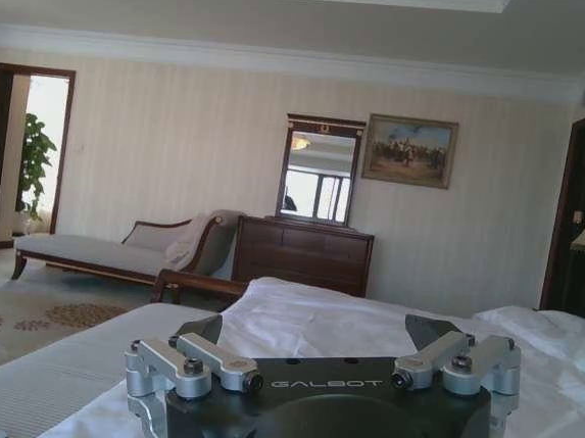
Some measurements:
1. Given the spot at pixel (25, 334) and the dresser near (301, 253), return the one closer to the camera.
the spot at pixel (25, 334)
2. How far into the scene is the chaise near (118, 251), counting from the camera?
3.54 m
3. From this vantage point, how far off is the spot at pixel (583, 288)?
3.16 m
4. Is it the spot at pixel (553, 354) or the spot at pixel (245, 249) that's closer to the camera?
the spot at pixel (553, 354)
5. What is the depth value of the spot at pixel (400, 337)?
1.24 m
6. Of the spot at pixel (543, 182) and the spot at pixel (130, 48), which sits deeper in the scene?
the spot at pixel (130, 48)
